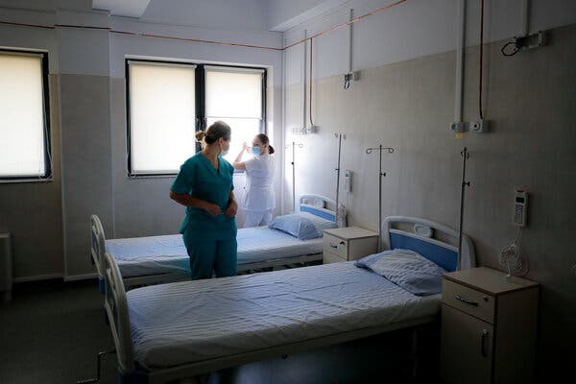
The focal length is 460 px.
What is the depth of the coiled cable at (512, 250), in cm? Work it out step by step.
Endpoints: (518, 227), (523, 275)
Physical size ≈ 29.1 cm
Size in pixels = √((523 - 518)² + (275 - 227)²) = 48 px
Depth = focal length × physical size / size in pixels = 460 × 29.1 / 48 = 278.9 cm
